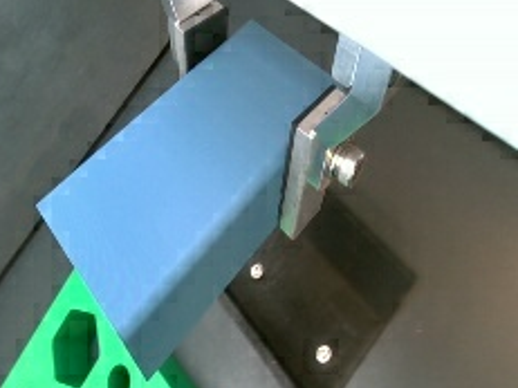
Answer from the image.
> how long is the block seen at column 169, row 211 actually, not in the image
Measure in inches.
My estimate is 4.3in.
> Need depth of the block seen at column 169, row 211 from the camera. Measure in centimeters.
Its depth is about 11.7cm.
